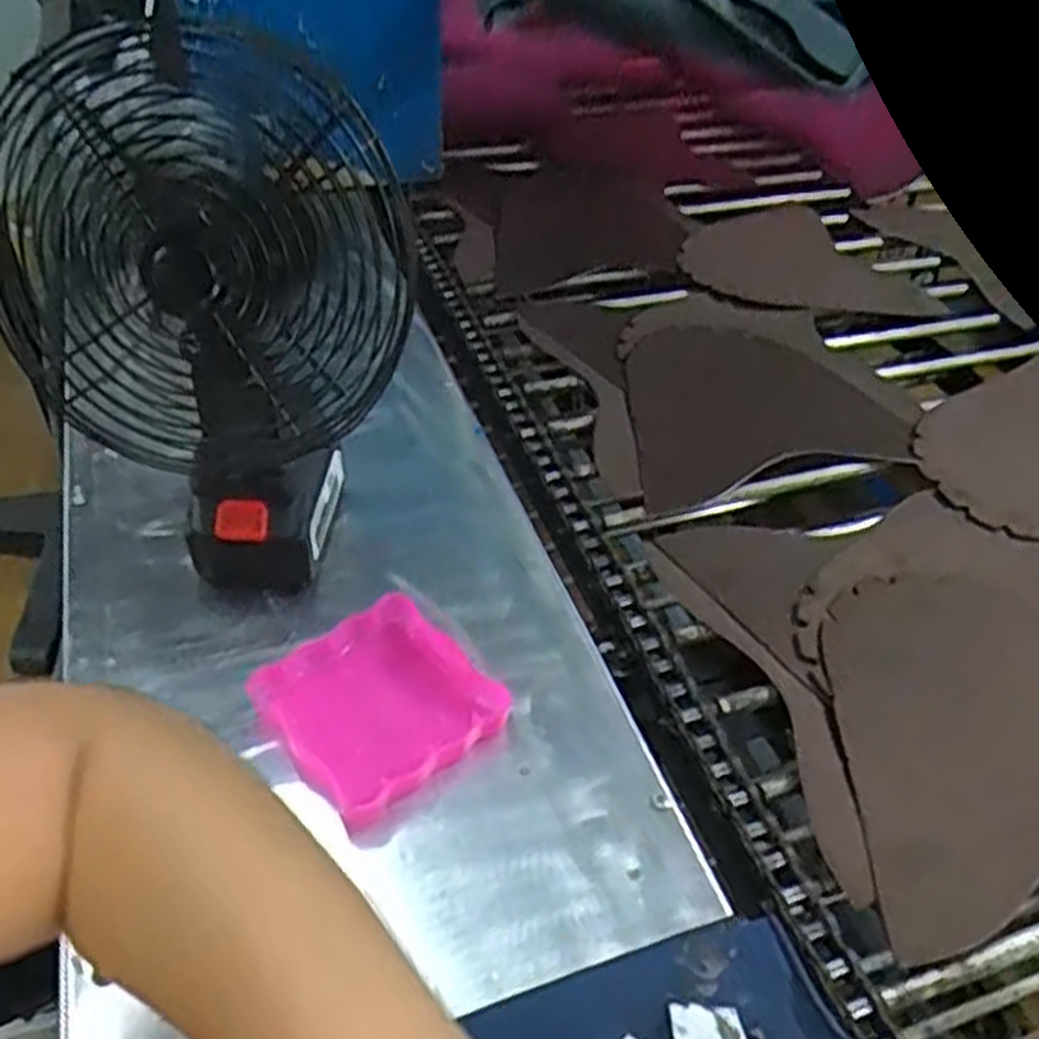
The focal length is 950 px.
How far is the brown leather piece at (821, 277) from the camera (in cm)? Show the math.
Edge pixels: (677, 262), (940, 303)
Physical span ≈ 27.8 cm
Span in the image = √((940 − 677)² + (303 − 262)²) = 266 px
Depth = focal length × physical span ÷ span in the image = 950 × 27.8 ÷ 266 = 99.3 cm
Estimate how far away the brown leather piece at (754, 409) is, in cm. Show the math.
Edge pixels: (639, 470), (915, 407)
Physical span ≈ 25.2 cm
Span in the image = √((915 − 639)² + (470 − 407)²) = 283 px
Depth = focal length × physical span ÷ span in the image = 950 × 25.2 ÷ 283 = 84.6 cm
